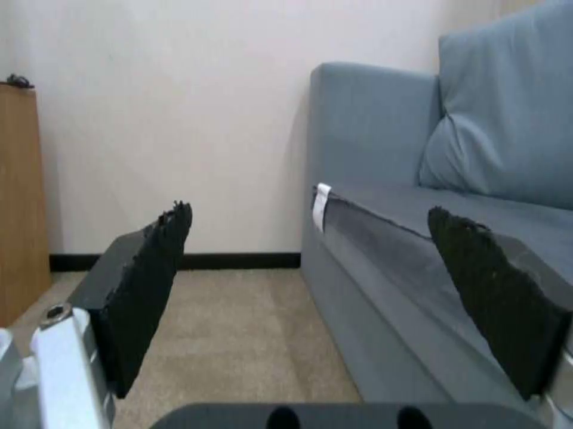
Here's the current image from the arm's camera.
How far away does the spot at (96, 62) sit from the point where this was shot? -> 913 millimeters
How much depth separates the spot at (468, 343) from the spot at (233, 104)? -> 683 millimeters
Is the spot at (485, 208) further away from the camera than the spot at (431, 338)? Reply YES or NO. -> YES
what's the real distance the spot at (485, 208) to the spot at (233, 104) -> 786 millimeters
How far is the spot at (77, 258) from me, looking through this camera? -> 962 millimeters
